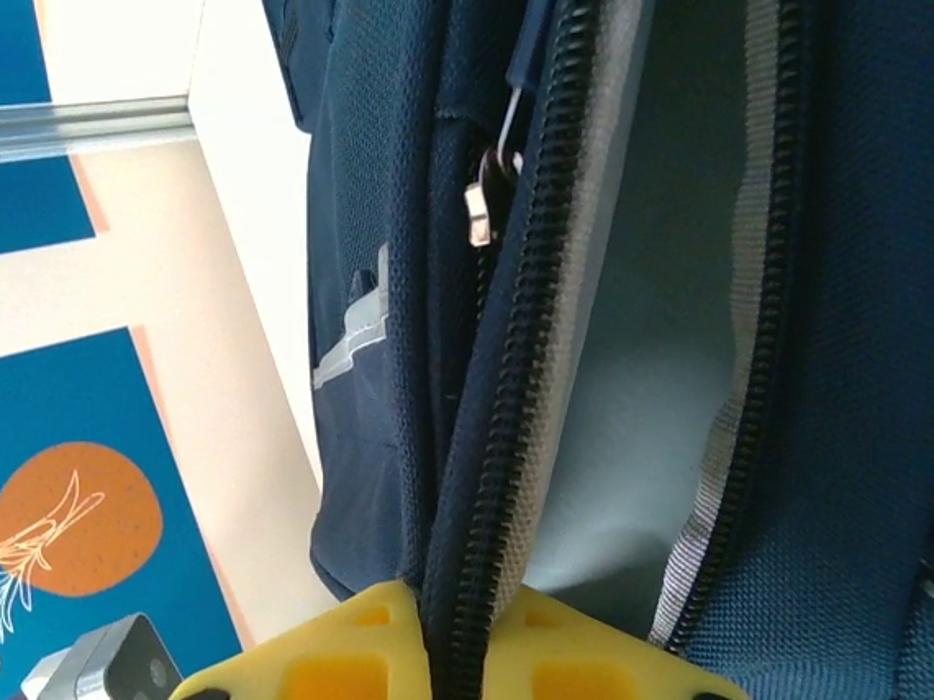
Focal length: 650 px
finger alignment to the zip tape at pixel [479, 487]: Right by 0.2 centimetres, then up by 3.1 centimetres.
